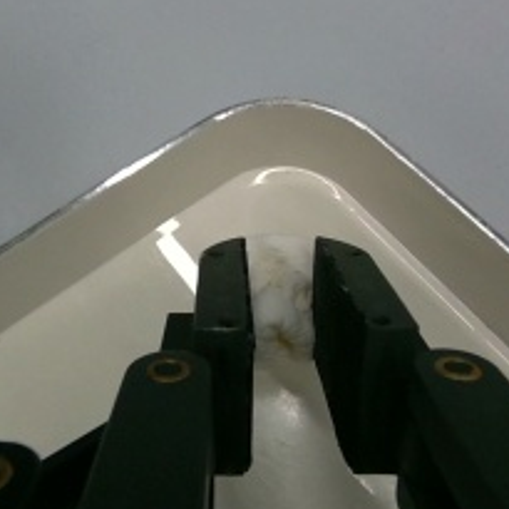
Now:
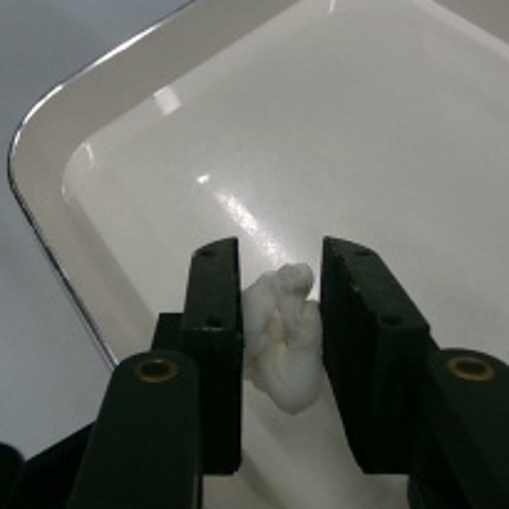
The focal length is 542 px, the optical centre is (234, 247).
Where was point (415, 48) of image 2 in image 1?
hidden
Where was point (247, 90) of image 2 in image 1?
[126, 344]
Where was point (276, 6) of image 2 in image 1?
[174, 204]
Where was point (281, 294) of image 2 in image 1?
moved
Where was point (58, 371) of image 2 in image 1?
out of view
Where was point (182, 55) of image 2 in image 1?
[36, 282]
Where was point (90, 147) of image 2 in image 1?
out of view
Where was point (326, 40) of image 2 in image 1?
hidden
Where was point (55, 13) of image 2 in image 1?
out of view
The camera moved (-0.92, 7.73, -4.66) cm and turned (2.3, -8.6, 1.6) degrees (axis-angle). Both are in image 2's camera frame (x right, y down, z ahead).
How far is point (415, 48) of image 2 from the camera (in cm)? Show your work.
In image 1: hidden, so can't triangulate
Depth by eye ≈ 16.5 cm
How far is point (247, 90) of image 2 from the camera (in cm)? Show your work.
In image 1: (126, 344)
Lens distortion: small
With the camera's turn undone = (126, 344) rotated by (-2.3, 8.6, -1.6) degrees = (211, 367)
Shift in y = 367 − 90 = 277 px
Pixels from centre = 367 − 247 = 120 px
Depth = (focal length × move down − pixels from centre × move ahead) / shift = (542 × 7.73 − 120 × (-4.66)) / 277 = (4189.66 − (-559.2)) / 277 = 4748.86 / 277 = 17.1 cm
